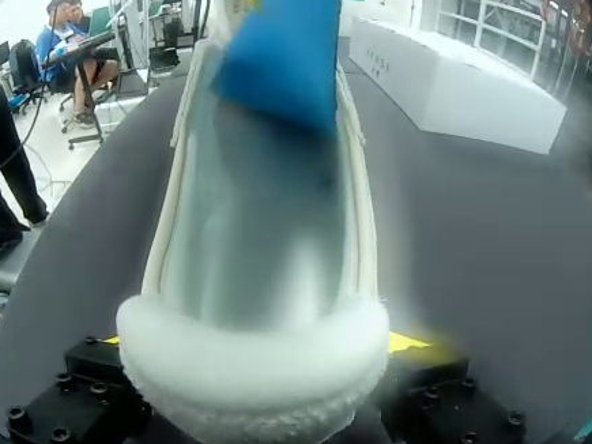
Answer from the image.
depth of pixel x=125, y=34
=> It's roughly 1419 millimeters from the lens.
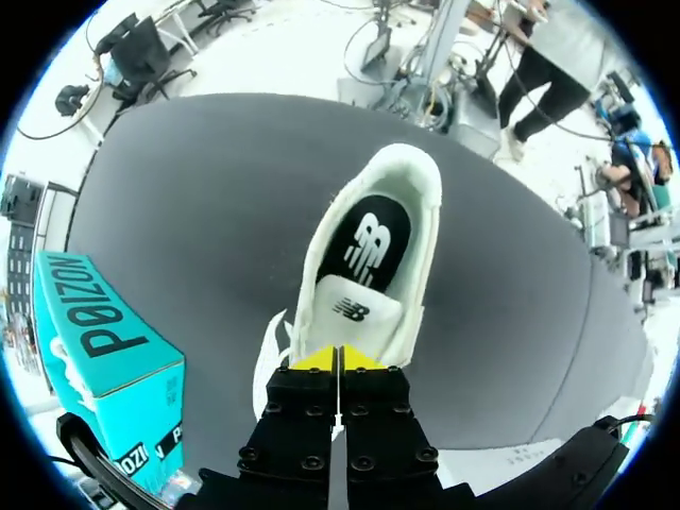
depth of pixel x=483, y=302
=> It's roughly 219 millimeters from the lens.
